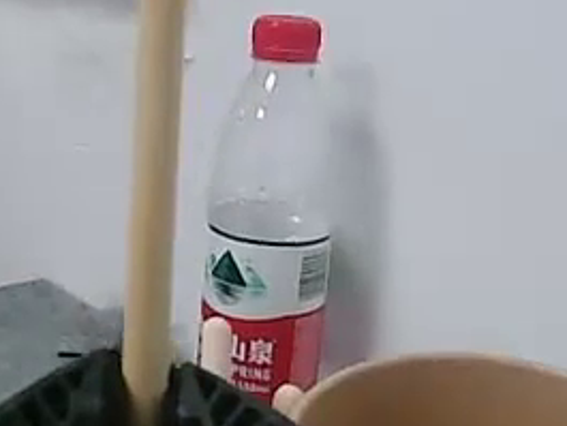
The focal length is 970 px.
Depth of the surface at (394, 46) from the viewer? 45.9 cm or so.
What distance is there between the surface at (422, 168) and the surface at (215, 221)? Somewhere around 10.0 cm.
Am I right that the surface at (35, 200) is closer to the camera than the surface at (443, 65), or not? nope
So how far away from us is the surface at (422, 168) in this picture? Around 46.1 cm.
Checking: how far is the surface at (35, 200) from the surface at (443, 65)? approx 33.2 cm
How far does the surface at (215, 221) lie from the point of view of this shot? 45.4 cm from the camera.
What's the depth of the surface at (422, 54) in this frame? Somewhere near 45.1 cm.
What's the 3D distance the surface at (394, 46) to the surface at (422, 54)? I get 1.5 cm.
